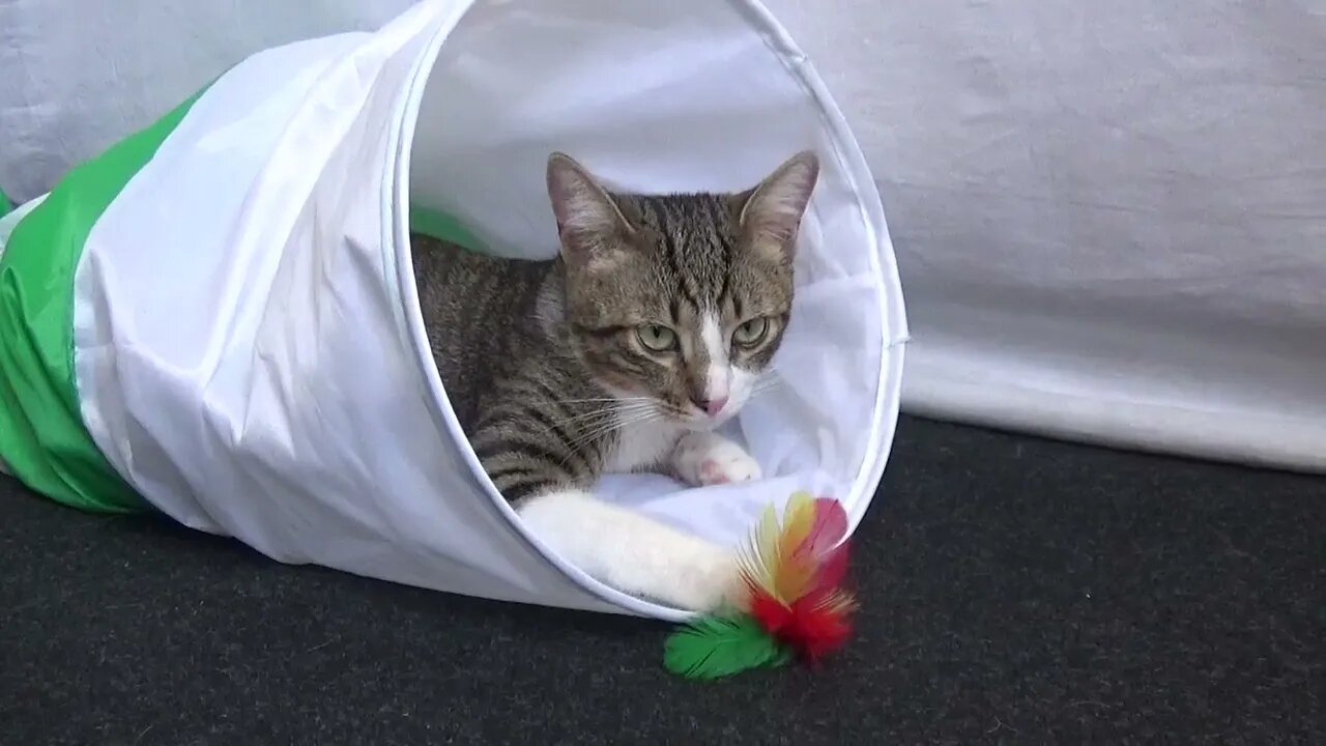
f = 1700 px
Input: Looking at this photo, what's the depth of the red feather near column 806, row 623? Answer in millimeters. A rough figure will do.
Output: Approximately 728 millimeters.
Input: Distance from camera: which is greater, the spot at column 1094, row 468 or the feather cat toy near column 777, row 598?
Output: The spot at column 1094, row 468.
Input: Check whether the tabby kitten near column 620, row 360 lies at a greater depth than the spot at column 1283, row 320. True or false?
Output: False.
Input: Is the spot at column 805, row 631 at a shallower depth than the spot at column 1290, row 391? True or false?
Output: True.
Input: Say the depth of the green feather near column 721, row 648. Answer in millimeters. A rough figure will do.
Output: Approximately 721 millimeters.
Input: What's the length of the vector from the tabby kitten near column 620, row 360 to the feather cat toy near column 777, row 598? Answer in millimeters. A rough figure will do.
Output: Approximately 150 millimeters.
